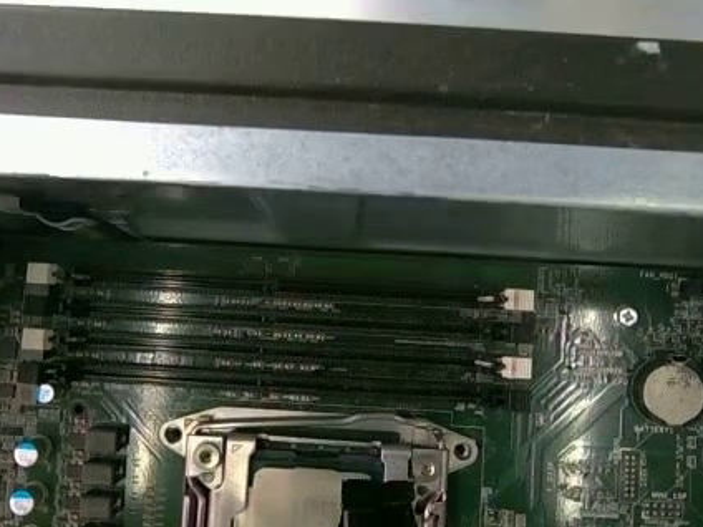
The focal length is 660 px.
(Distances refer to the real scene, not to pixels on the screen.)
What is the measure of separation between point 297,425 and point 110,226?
0.087 m

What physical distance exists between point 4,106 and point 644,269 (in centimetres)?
20.2

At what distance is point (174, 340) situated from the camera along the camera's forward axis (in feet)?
0.700

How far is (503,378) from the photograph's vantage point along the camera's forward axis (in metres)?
0.207

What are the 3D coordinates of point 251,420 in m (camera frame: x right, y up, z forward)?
(-0.032, -0.050, 0.211)

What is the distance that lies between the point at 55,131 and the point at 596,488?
202mm

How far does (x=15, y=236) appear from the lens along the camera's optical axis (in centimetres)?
21.1

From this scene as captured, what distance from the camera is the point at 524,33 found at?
0.229 ft

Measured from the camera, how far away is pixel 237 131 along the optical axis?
70 millimetres

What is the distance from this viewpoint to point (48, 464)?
0.692ft

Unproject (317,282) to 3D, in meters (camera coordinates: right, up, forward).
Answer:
(-0.011, -0.006, 0.216)

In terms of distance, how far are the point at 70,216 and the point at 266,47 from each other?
14.4 cm

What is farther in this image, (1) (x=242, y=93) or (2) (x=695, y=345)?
(2) (x=695, y=345)

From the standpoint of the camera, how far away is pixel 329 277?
21.6 cm

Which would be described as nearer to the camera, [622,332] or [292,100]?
[292,100]

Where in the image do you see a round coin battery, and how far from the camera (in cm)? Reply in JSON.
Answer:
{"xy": [670, 391], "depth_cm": 21.1}

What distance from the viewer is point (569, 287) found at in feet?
0.717
